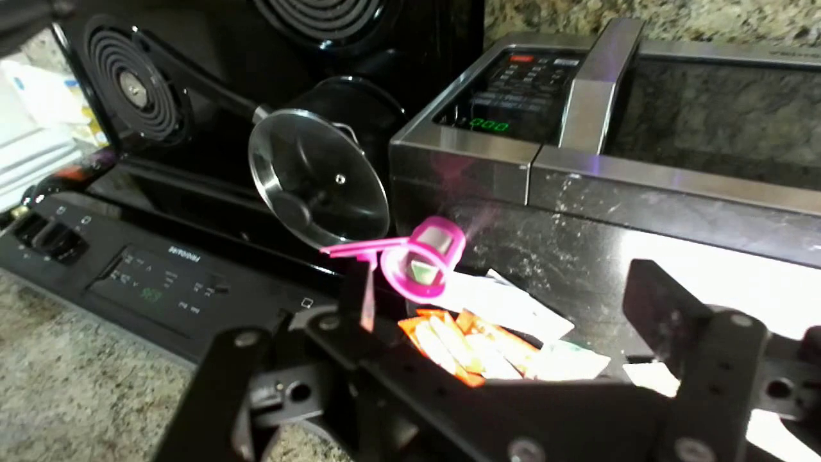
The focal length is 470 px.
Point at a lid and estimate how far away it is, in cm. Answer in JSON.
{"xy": [321, 190], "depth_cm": 55.7}
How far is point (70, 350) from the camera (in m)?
0.785
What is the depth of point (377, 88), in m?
0.569
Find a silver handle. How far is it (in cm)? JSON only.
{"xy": [588, 110], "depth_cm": 28.3}
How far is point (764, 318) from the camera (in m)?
0.260
